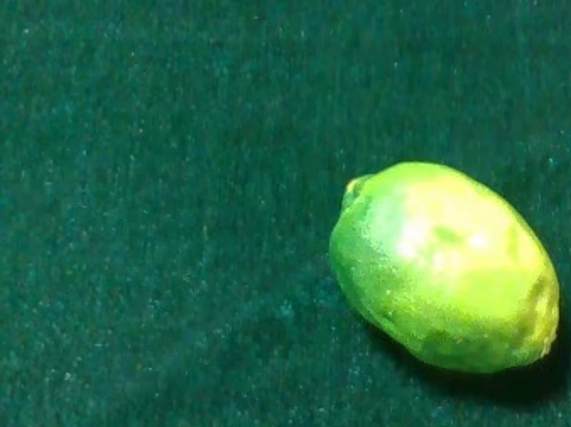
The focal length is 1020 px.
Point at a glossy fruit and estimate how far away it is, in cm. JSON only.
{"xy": [441, 265], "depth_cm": 33.2}
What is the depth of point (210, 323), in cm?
38.3
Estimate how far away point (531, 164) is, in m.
0.418
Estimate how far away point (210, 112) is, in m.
0.434
